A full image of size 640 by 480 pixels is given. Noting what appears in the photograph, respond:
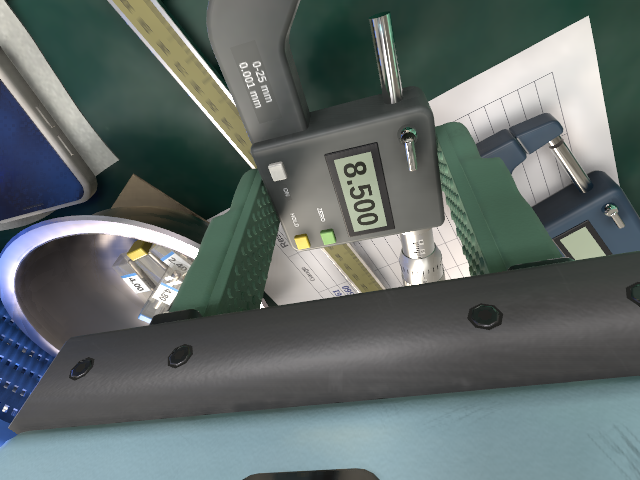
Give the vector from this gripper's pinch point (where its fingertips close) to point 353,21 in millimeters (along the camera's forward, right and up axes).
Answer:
(13, 2, 64)

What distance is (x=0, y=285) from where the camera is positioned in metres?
0.200

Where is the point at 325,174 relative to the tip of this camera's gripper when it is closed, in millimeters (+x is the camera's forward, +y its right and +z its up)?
(-13, -10, -4)

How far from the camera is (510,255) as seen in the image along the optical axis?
0.266ft

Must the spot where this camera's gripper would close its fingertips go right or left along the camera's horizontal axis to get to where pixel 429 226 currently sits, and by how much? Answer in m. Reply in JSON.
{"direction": "right", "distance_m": 0.029}

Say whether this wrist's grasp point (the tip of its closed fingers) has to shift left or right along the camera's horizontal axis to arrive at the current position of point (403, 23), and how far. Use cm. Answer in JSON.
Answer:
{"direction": "right", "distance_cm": 2.2}

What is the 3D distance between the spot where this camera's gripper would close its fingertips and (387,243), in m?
0.094

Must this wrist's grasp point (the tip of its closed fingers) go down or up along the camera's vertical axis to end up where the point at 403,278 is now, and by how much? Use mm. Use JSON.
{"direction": "down", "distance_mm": 44}

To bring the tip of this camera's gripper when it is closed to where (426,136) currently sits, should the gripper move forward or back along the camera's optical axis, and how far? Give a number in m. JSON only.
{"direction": "back", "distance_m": 0.024}

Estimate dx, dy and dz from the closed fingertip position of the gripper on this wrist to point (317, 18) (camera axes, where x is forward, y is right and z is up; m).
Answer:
(0.013, -0.013, 0.065)

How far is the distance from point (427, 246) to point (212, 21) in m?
0.110

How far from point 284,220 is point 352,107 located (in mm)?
48

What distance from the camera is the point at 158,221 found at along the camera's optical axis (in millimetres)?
193

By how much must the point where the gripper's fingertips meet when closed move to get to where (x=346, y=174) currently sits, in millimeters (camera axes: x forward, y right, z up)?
(-15, -3, -4)

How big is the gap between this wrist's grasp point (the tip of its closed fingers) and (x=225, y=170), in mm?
88

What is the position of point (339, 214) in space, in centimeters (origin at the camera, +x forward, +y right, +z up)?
(14.7, 0.7, 0.9)

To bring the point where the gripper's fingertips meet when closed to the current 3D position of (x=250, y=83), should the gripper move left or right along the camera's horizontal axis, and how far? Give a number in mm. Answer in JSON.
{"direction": "left", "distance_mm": 34}

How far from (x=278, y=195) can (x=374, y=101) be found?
1.83 inches

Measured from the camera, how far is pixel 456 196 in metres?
0.105

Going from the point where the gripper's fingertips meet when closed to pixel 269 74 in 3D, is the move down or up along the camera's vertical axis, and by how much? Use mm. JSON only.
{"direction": "up", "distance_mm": 24}
